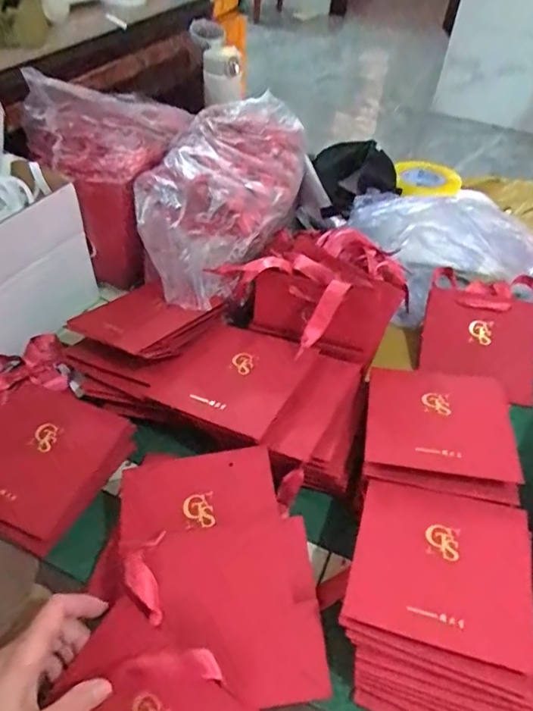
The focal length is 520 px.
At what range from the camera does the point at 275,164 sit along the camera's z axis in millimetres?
656

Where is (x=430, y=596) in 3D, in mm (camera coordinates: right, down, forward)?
(130, 190, 409)

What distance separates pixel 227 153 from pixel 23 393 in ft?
1.217

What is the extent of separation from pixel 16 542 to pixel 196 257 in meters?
0.338

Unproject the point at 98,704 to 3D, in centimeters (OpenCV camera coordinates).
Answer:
(-12.4, 25.8, 38.2)

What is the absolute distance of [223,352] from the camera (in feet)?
1.874

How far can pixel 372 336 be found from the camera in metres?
0.573

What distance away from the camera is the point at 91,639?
1.323 ft

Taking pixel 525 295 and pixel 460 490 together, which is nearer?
pixel 460 490

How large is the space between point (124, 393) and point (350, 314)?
0.261m

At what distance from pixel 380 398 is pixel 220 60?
580 millimetres

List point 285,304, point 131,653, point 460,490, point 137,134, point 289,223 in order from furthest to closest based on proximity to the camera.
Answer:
point 289,223
point 137,134
point 285,304
point 460,490
point 131,653

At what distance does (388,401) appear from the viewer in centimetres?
52.5

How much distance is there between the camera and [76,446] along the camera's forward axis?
53.0 centimetres

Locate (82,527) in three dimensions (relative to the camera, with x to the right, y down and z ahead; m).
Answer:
(-0.175, 0.163, 0.492)

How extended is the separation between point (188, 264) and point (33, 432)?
0.236 meters

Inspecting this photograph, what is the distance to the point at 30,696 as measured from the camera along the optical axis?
0.349 m

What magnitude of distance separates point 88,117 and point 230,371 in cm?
37.5

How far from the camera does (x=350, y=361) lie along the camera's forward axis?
564 millimetres

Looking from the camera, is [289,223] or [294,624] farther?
[289,223]

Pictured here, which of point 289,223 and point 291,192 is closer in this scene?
point 291,192

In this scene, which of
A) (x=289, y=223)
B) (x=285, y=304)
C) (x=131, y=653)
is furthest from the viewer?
(x=289, y=223)

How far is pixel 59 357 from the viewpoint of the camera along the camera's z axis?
614mm
